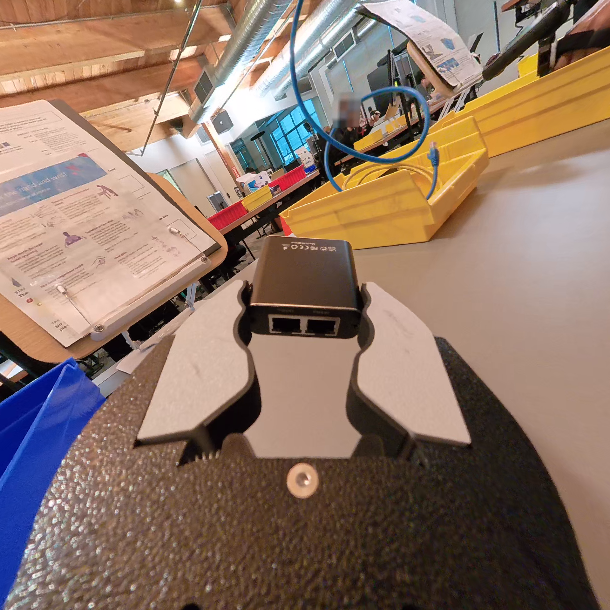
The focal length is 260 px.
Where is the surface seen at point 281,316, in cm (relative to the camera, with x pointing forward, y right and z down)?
(11.4, -1.1, 0.5)

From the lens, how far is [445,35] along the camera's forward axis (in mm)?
937

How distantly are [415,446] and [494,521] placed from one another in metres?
0.02

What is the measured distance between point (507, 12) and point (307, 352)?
7.87 m

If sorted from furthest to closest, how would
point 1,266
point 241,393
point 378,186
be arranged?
point 1,266 > point 378,186 > point 241,393

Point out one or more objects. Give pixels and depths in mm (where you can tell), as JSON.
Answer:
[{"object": "yellow bin", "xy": [379, 211], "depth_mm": 362}, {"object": "small black switch", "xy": [305, 274], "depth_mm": 126}, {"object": "cream cord", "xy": [398, 166]}, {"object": "blue cord", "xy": [381, 159]}]

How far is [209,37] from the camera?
13.267 ft

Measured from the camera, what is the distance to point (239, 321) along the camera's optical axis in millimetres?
97

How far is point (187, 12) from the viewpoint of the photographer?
12.139ft

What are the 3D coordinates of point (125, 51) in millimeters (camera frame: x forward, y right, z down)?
(3415, -2389, -3385)

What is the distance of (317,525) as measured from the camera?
43 millimetres

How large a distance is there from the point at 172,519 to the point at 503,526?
59 mm

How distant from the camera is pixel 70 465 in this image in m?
0.05

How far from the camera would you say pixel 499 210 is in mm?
332

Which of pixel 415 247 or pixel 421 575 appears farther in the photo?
pixel 415 247

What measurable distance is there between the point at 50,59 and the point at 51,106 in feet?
14.14

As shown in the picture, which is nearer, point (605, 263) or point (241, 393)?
point (241, 393)

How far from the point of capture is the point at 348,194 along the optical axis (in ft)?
1.22
